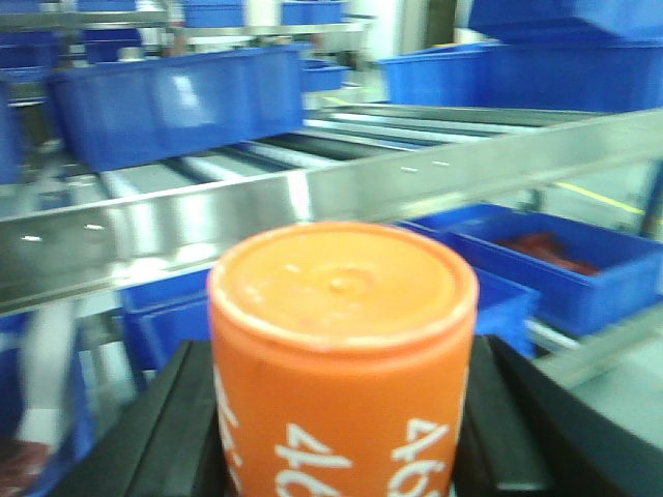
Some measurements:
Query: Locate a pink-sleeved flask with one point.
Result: I can't find the pink-sleeved flask in this picture.
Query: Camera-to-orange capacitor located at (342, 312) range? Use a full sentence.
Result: The orange capacitor located at (342, 312) lies at roughly 0.079 m from the camera.
